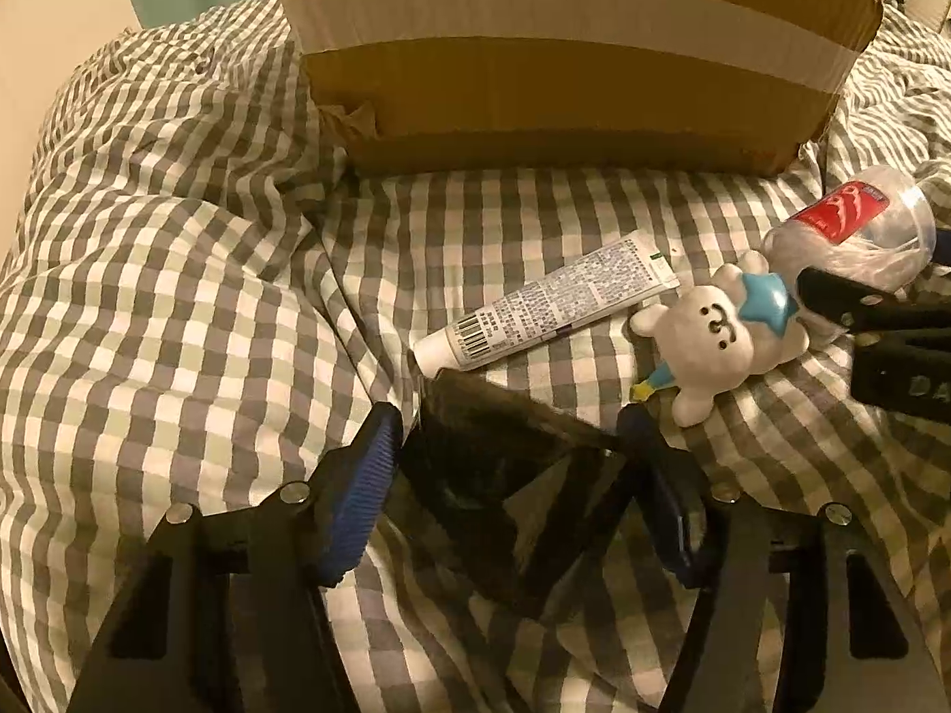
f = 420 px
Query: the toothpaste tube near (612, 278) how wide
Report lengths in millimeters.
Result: 25 millimeters
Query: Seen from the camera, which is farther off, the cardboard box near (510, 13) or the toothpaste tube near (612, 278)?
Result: the toothpaste tube
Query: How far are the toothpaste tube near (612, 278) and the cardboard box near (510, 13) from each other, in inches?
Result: 4.5 inches
